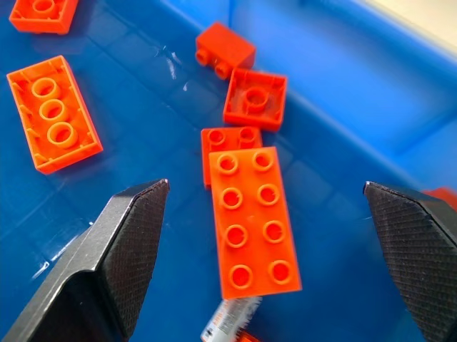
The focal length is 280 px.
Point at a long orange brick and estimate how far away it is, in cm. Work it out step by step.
Location: (251, 221)
Edge pixels: (245, 149), (262, 295)
Size in the image = √((262 − 245)² + (295 − 149)²) = 147 px
Physical size ≈ 6.2 cm
Distance from the camera = focal length × physical size ÷ size in the image = 280 × 6.2 ÷ 147 = 11.8 cm
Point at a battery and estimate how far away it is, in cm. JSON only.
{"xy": [230, 319], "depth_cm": 11.7}
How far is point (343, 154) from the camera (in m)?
0.16
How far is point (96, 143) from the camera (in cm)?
14.8
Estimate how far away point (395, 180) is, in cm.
15.4
